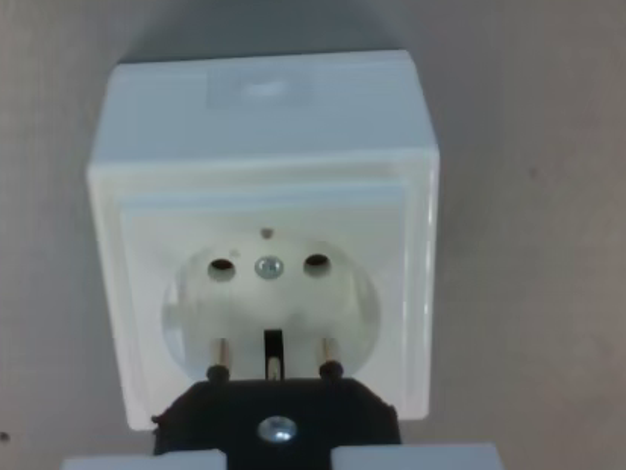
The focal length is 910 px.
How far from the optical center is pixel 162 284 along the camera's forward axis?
0.531 feet

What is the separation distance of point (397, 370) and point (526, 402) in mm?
86

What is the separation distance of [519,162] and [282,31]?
62 mm

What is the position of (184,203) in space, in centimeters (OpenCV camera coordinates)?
(-2.2, -0.5, 15.4)

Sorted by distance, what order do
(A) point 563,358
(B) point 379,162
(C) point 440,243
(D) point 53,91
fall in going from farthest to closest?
(A) point 563,358 → (C) point 440,243 → (D) point 53,91 → (B) point 379,162

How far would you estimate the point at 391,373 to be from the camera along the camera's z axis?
0.570ft

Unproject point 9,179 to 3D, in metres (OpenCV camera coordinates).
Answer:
(-0.069, -0.013, 0.204)

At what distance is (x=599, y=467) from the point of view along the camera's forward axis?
261mm

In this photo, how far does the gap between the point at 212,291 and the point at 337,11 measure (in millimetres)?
63

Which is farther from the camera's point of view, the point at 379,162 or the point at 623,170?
the point at 623,170

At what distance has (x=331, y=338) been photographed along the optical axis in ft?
0.591

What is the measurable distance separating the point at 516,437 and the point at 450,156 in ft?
0.292

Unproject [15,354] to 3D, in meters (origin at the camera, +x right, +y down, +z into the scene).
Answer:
(-0.075, 0.030, 0.230)

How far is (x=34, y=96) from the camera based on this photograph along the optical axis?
0.636 feet

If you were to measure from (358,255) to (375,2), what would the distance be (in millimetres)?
58

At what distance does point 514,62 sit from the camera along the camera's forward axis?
19.7 centimetres

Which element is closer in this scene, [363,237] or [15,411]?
[363,237]

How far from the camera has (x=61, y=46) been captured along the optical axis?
0.618 feet

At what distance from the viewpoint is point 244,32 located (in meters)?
0.190

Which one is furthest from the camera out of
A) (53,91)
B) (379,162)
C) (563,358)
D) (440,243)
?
(563,358)

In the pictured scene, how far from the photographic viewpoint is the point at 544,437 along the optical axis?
254mm
